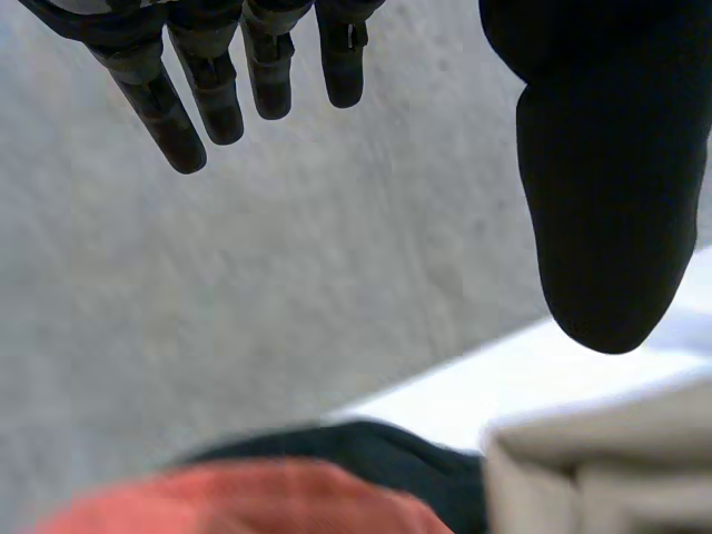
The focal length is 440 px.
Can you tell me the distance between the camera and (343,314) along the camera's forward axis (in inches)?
20.38

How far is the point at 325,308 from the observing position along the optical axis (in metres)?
0.51

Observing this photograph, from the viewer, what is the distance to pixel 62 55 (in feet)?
1.36

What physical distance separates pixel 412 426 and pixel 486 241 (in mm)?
250

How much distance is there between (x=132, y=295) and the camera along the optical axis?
452mm

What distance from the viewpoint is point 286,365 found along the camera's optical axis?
0.51 meters

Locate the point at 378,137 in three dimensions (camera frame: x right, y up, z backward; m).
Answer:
(0.025, 0.156, -0.511)

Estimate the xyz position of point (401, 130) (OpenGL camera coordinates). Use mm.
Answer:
(52, 166, -517)

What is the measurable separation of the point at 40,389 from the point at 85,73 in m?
0.32

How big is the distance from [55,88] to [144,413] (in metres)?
0.34

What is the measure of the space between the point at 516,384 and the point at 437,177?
0.26 meters

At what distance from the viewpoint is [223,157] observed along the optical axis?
18.26 inches

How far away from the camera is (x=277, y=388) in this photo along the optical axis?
50.5 cm

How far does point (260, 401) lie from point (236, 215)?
21.3 cm

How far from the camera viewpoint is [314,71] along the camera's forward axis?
1.588ft

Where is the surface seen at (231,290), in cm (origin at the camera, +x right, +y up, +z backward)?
(-13.7, -2.2, -48.0)

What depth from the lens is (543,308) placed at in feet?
1.93

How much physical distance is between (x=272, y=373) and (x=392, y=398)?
0.14 m
